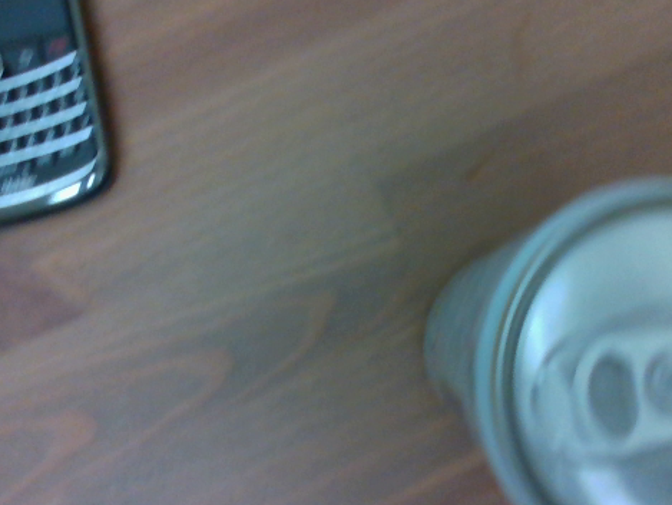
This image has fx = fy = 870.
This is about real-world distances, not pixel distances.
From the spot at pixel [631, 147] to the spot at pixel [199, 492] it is 14.4 centimetres.
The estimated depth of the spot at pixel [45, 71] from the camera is 22.2 centimetres.
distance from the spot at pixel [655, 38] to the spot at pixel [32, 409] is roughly 18.8 centimetres
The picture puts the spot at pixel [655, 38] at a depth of 22.7 centimetres.
